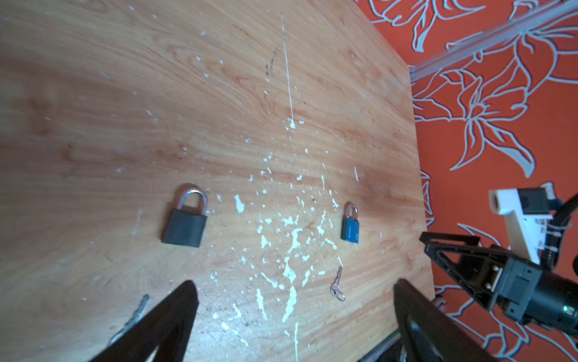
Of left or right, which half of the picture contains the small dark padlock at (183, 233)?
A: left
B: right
A: left

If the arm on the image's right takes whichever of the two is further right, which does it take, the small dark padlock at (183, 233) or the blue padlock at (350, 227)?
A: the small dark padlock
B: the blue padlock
B: the blue padlock

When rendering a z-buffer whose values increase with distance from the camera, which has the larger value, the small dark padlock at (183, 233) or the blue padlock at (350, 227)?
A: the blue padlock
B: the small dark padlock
A: the blue padlock

